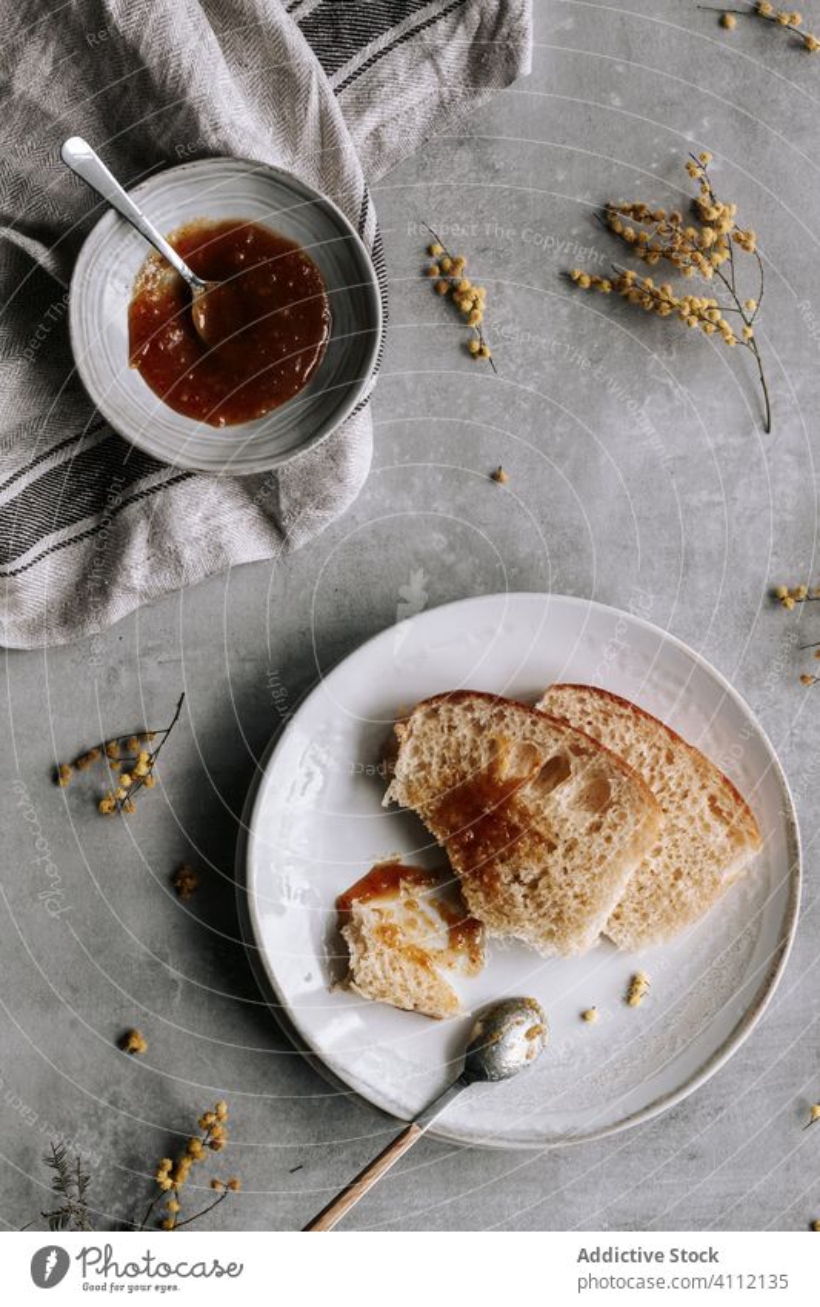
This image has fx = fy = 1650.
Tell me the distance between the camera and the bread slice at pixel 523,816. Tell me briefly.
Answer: It's about 76.9 centimetres away.
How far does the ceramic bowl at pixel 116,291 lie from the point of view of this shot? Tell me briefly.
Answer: I'd estimate 74.4 centimetres.
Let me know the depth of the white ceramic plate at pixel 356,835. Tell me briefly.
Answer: It's 79.0 centimetres away.
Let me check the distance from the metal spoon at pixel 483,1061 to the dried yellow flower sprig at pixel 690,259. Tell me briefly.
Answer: They're about 40.1 centimetres apart.
